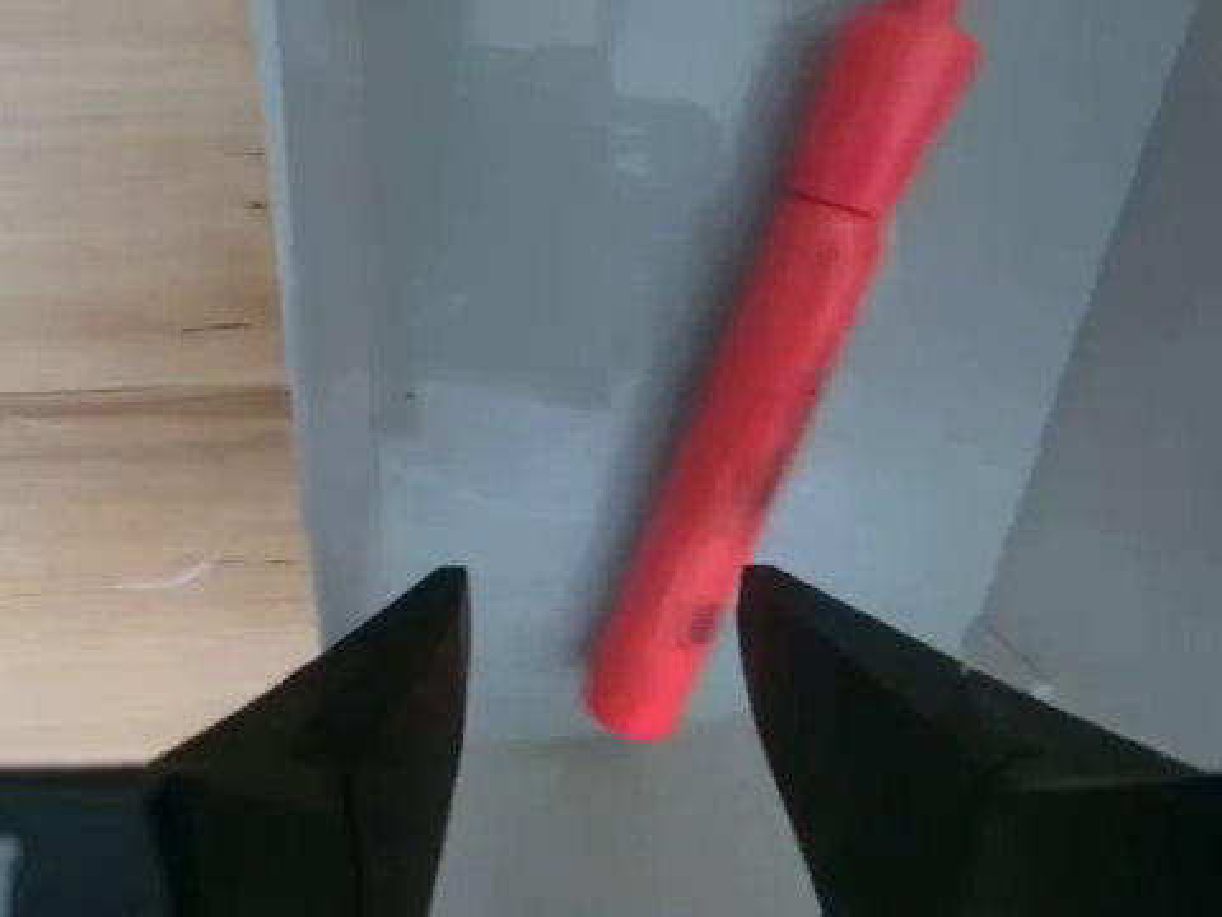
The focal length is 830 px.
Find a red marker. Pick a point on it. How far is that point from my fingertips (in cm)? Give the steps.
Where the fingertips would meet: pixel (612, 609), depth ≈ 11.0 cm
Red marker: pixel (772, 383), depth ≈ 12.3 cm
Ahead = object depth − fingertip depth = 12.3 − 11.0 = 1.3 cm
Right of the fingertips ≈ 2.5 cm
Down from the fingertips ≈ -3.1 cm
Straight-line distance = √(ahead² + right² + down²) = √(1.3² + 2.5² + (-3.1)²) = 4.2 cm
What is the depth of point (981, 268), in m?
0.134
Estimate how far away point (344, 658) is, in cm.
7.7
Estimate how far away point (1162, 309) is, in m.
0.129
